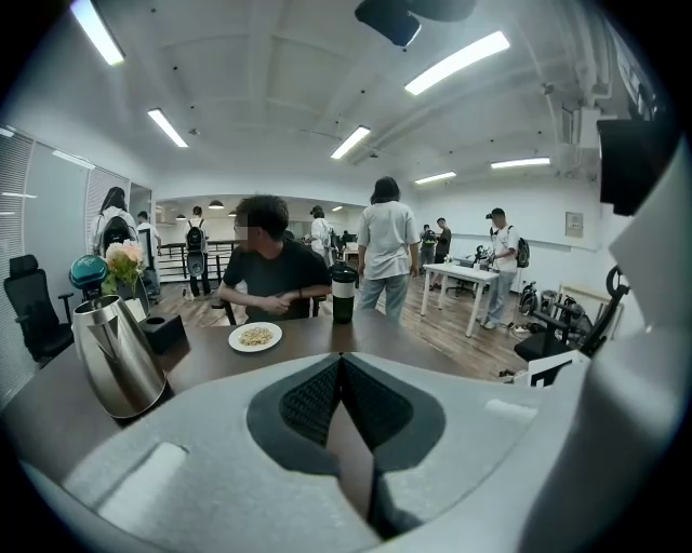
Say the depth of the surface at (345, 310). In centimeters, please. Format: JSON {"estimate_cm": 56.0}
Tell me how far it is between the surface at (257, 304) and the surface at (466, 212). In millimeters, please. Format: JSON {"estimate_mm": 5813}
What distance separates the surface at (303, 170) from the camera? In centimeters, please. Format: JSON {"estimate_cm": 389.1}
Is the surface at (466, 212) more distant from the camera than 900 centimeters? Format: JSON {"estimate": false}
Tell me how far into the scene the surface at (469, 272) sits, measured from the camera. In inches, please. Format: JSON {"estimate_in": 70.4}
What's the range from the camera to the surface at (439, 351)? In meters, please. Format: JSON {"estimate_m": 0.404}
